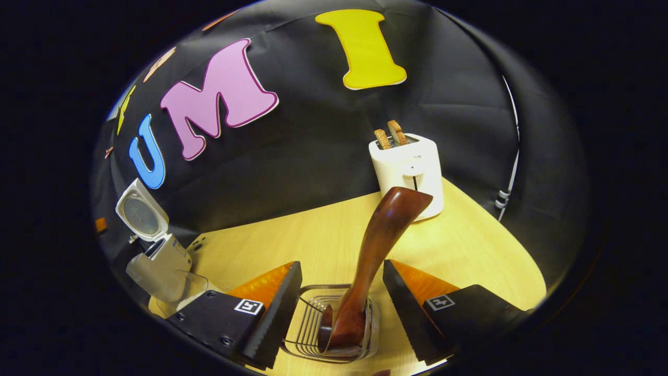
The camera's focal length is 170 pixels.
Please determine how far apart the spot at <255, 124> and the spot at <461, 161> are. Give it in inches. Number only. 22
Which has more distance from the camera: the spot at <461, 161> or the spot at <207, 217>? spot at <207, 217>
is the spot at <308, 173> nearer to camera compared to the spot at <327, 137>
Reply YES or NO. NO.
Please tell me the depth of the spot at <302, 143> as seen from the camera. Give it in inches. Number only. 16
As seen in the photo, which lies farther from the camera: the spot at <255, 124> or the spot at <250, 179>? spot at <250, 179>
